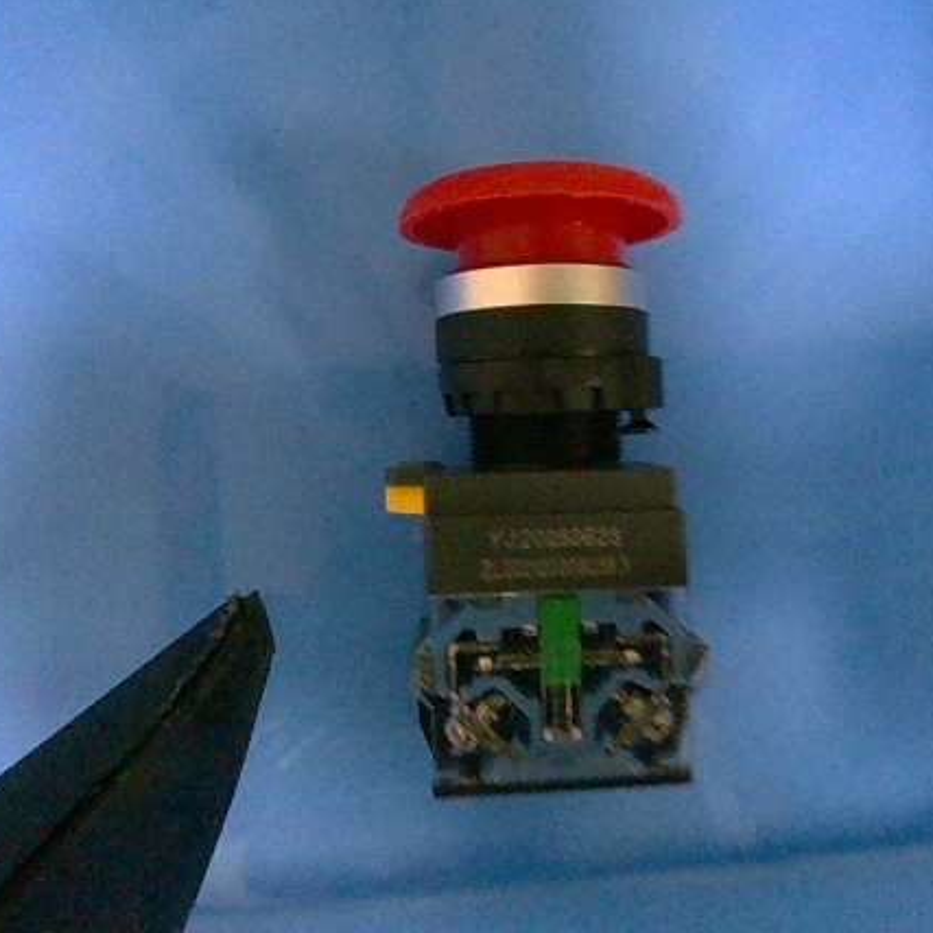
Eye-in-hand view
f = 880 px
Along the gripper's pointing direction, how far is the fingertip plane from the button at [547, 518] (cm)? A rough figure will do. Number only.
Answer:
1
